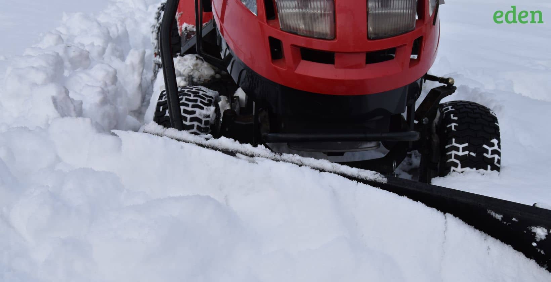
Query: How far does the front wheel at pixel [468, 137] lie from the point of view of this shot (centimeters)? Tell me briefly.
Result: About 191 cm.
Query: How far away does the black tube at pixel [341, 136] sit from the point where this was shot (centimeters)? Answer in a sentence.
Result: It's 175 cm away.
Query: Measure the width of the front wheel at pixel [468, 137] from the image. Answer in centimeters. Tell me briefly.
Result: Around 17 cm, I'd say.
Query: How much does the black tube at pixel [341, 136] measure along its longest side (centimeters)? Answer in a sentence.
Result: I'd say 41 cm.
